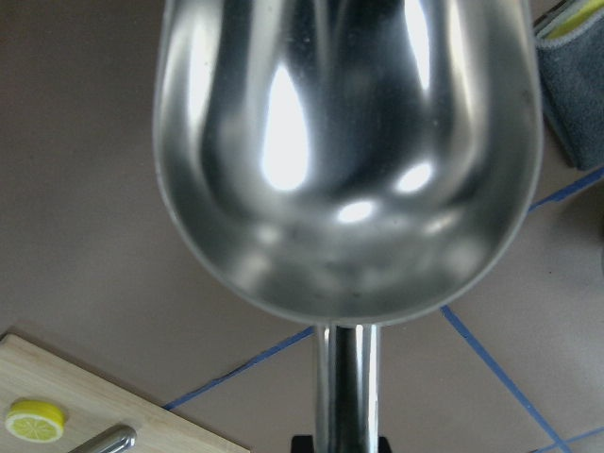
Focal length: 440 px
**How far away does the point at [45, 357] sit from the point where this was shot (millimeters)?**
449 millimeters

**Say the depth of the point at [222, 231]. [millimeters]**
122 millimeters

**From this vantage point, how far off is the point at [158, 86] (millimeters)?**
134 millimeters

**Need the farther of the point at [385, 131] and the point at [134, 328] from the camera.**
the point at [134, 328]

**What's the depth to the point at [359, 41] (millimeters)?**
151 millimeters

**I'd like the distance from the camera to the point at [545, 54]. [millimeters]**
276 millimeters

